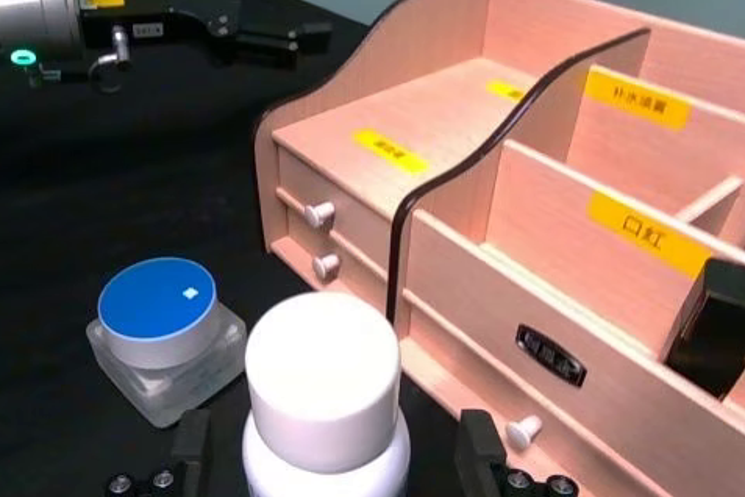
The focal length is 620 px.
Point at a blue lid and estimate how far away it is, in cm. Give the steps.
Location: (156, 297)
Edge pixels: (100, 299), (214, 299)
Size in pixels = 214 − 100 = 114 px
Real size ≈ 5.3 cm
Depth = focal length × real size / size in pixels = 620 × 5.3 / 114 = 28.8 cm
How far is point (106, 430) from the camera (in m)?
0.293
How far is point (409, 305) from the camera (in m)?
0.301
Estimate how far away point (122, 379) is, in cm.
28.8
